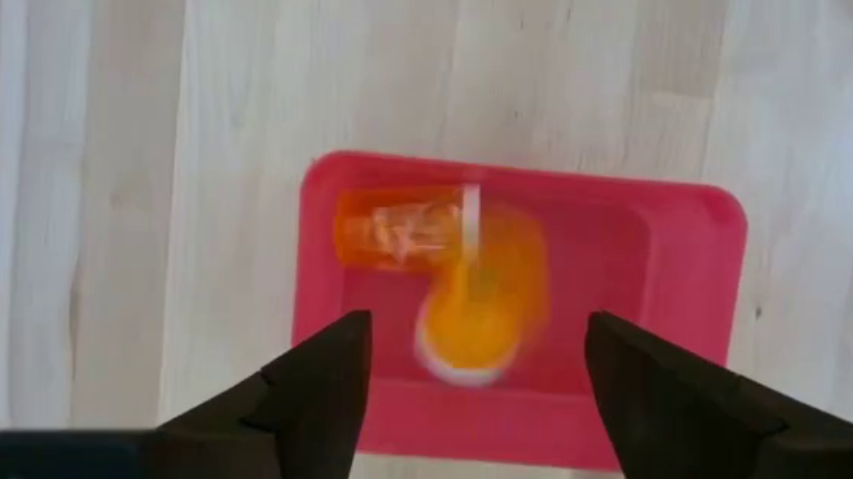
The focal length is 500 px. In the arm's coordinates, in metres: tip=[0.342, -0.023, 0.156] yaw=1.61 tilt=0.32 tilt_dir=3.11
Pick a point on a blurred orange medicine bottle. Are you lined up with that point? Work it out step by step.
Blurred orange medicine bottle: pixel (482, 300)
Spot straight below the gripper: (447, 285)
Offset right in the picture: about 0.020 m
Offset up in the picture: about -0.010 m
Picture right, in the arm's axes = (cos(yaw), sin(yaw)) = (cos(1.61), sin(1.61)) = (-0.039, 0.999)
Picture up, in the arm's axes = (-sin(yaw), cos(yaw)) = (-0.999, -0.039)
Move = offset right * picture right + offset up * picture up = 0.020 * (-0.039, 0.999) + (-0.010) * (-0.999, -0.039) = (0.009, 0.020) m
New position = tip + move = (0.342, -0.023) + (0.009, 0.020) = (0.351, -0.003) m
Length of the move = sqrt(0.009^2 + 0.020^2) = 0.022 m
Lined up (within 0.02 m)? 0.022 >= 0.02, so no
